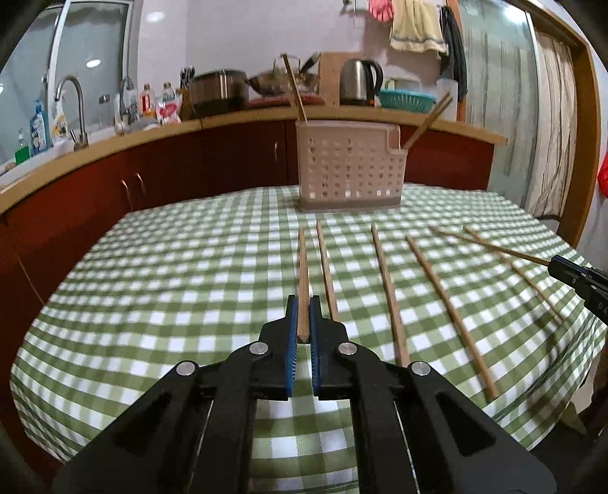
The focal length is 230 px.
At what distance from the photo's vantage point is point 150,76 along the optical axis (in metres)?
0.887

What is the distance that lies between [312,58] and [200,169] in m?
0.594

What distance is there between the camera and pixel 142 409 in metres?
0.043

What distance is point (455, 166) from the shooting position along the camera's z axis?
24.78 inches

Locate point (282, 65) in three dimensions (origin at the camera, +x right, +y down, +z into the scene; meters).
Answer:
(-0.088, -0.707, 0.722)

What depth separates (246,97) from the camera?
3.035 ft

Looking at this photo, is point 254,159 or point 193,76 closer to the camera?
point 254,159

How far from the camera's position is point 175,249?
0.293 m

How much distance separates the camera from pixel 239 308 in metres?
0.202

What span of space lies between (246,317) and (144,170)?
2.087 ft

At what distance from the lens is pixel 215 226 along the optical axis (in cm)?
35.1

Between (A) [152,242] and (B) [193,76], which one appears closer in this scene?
(A) [152,242]

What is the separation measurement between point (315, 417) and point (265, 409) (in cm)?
3.2

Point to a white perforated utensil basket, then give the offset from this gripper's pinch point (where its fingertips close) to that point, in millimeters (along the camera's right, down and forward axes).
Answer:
(350,167), offset (70, -155, 212)

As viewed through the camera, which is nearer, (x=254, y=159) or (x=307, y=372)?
(x=307, y=372)

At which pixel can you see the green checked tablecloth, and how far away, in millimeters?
[170, 273], 246 millimeters

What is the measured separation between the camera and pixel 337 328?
9.5 cm

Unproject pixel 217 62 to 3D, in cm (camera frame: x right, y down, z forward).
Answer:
(-55.2, -117.0, 107.8)

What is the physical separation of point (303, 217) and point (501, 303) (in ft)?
0.993

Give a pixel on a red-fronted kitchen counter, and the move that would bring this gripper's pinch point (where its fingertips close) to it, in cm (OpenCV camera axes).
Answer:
(228, 151), offset (-29.1, -39.2, 68.2)
